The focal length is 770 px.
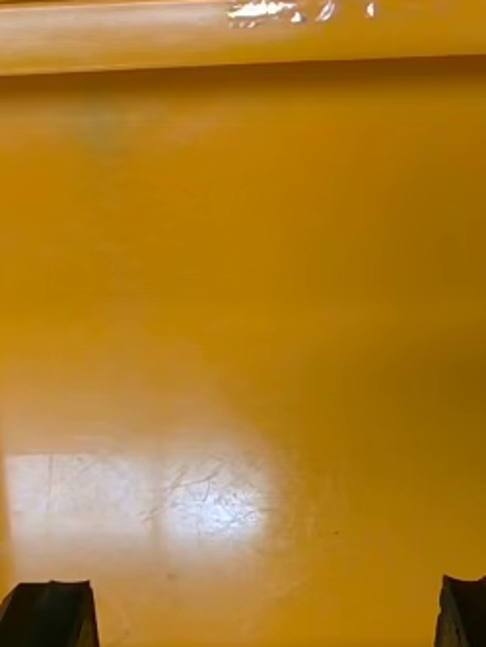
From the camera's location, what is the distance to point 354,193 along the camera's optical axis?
23.4 cm

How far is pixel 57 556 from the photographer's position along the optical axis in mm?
297

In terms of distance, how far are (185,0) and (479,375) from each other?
162 mm

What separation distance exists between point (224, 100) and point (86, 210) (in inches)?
2.21

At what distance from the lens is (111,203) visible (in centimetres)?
23.9

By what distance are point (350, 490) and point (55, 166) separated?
0.152 meters

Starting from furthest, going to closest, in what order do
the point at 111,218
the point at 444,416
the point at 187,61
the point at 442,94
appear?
the point at 444,416 → the point at 111,218 → the point at 442,94 → the point at 187,61

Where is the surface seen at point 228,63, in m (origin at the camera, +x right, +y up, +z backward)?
(-0.003, 0.057, -0.162)

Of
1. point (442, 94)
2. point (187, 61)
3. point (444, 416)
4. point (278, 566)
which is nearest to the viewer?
point (187, 61)

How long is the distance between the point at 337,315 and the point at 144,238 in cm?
6.7

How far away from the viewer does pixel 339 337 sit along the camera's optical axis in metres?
0.255

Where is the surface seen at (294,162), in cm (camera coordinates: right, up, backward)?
(1.6, 5.0, -23.1)

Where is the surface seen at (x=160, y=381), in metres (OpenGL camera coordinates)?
(-0.028, -0.019, -0.265)

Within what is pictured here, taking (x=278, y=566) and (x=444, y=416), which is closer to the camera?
(x=444, y=416)

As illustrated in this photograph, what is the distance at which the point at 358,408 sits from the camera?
26.6 centimetres

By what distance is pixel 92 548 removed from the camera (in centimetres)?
29.5

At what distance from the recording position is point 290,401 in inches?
10.46

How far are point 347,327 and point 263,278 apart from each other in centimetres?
3.2

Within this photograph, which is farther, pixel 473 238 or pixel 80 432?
pixel 80 432

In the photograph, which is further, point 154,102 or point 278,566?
point 278,566

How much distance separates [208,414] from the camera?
10.59 inches

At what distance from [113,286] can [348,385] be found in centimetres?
8.5

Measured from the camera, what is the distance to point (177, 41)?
159mm
